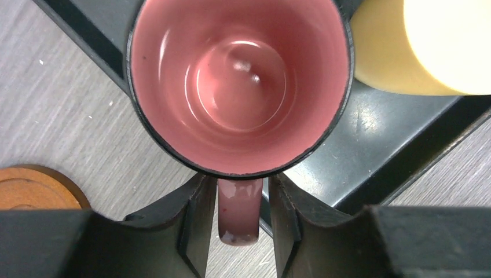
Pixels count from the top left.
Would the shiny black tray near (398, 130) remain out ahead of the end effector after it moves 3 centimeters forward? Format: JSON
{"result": true}
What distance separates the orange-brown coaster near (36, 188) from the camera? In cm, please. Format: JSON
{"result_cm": 21.2}
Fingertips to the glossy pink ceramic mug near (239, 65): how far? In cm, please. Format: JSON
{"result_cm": 6.3}
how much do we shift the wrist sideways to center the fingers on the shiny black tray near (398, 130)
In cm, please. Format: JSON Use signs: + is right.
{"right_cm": 13.6}
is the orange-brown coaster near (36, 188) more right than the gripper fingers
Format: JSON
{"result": false}
